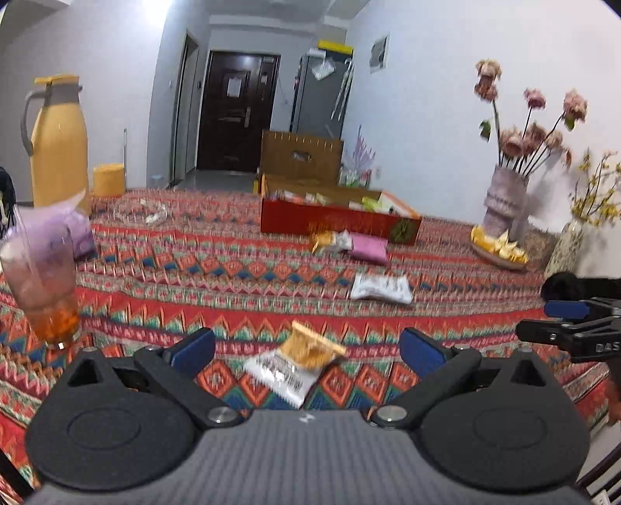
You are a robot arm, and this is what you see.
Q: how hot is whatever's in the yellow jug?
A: can't tell from a photo
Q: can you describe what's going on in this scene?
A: a black gripper with blue tips reaches over a table covered in a red patterned cloth, with a few snack packets and an open box on it. there's a yellow jug and a glass on the left, and vases of flowers on the right. behind the table are white walls and a dark door.
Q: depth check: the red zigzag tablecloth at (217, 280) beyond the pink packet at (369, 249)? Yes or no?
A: no
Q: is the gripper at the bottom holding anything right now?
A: no, nothing in its grip
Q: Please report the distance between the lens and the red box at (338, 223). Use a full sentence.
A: Along the camera's viewing axis, the red box at (338, 223) is 55.0 centimetres out.
